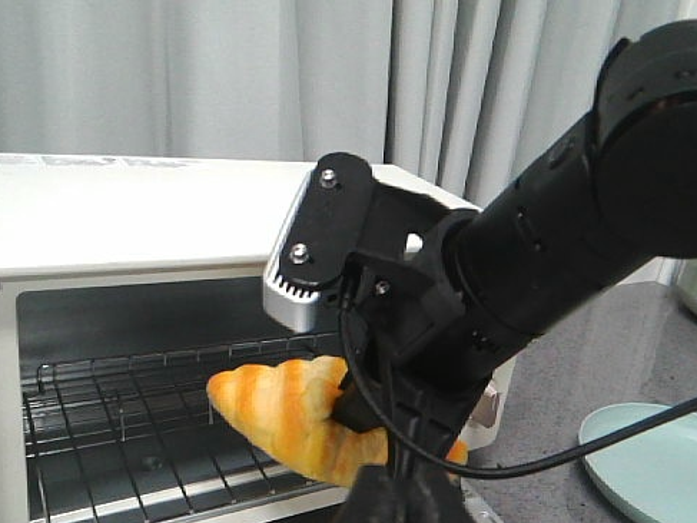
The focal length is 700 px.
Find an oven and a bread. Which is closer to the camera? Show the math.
Oven: at (106, 275), depth ≈ 34.0 cm
Bread: at (281, 404), depth ≈ 38.5 cm
Compare the depths: 34.0 < 38.5
Closer to the camera: oven
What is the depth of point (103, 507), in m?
0.410
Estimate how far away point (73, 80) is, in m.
0.572
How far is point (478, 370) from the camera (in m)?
0.306
